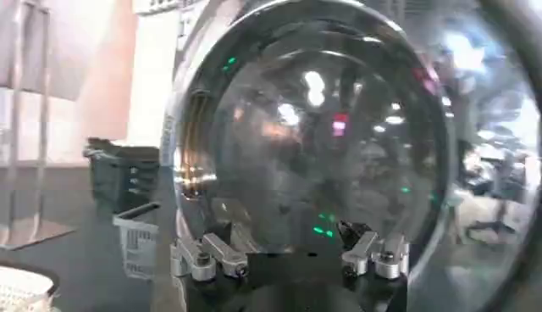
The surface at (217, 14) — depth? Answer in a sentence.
Along the camera's viewing axis, the surface at (217, 14) is 0.471 metres out.
